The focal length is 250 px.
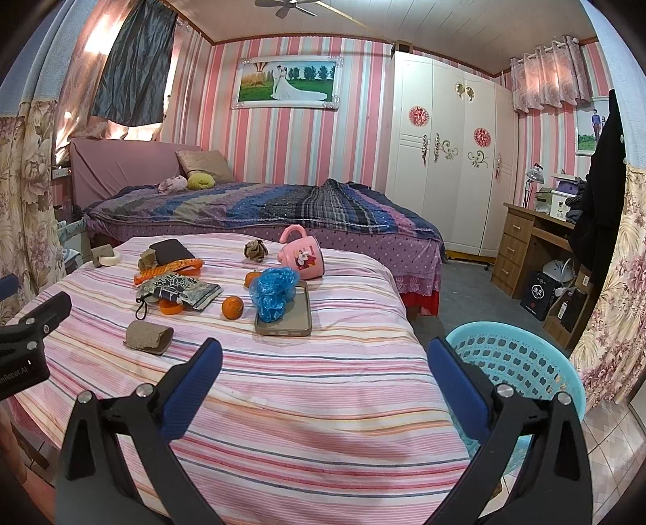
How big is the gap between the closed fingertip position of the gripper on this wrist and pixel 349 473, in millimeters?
127

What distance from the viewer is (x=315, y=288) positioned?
1.396 feet

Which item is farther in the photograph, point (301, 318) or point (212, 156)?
point (212, 156)

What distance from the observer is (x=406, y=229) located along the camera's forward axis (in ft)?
3.295

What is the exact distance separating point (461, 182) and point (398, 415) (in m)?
2.574

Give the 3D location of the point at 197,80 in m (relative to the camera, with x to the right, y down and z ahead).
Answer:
(-1.598, -2.331, 2.201)

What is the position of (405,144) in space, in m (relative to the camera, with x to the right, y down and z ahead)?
(0.783, -1.150, 2.085)

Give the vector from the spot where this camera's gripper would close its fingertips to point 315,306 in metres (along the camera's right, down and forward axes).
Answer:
(-0.014, 0.026, 0.242)

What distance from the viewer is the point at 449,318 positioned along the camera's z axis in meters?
1.298

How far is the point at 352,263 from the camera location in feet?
1.761

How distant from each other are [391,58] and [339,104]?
0.983 m

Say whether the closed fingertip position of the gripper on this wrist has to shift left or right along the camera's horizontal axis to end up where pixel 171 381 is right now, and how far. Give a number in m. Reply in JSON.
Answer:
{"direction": "left", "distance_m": 0.054}

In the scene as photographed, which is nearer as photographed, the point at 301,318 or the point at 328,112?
the point at 301,318

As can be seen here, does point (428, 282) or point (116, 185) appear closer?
point (428, 282)

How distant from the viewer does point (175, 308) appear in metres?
0.309

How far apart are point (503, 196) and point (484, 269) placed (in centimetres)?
86.6

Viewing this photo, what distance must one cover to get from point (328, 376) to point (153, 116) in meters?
2.512

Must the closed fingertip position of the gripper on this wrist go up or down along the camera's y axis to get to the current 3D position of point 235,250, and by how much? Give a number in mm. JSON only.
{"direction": "up", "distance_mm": 69}

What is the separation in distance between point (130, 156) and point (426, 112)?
8.968 feet

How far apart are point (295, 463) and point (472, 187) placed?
8.956 feet

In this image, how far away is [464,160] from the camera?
208.8cm

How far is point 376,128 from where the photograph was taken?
8.476ft

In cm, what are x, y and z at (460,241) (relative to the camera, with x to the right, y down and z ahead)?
(145.8, -25.0, 237.6)

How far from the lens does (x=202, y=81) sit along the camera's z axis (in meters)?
2.310

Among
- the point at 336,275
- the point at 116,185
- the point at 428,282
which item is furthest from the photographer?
the point at 116,185

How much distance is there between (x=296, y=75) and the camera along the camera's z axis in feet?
7.716

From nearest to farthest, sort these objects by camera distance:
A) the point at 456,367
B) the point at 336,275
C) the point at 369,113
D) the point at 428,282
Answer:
the point at 456,367
the point at 336,275
the point at 428,282
the point at 369,113
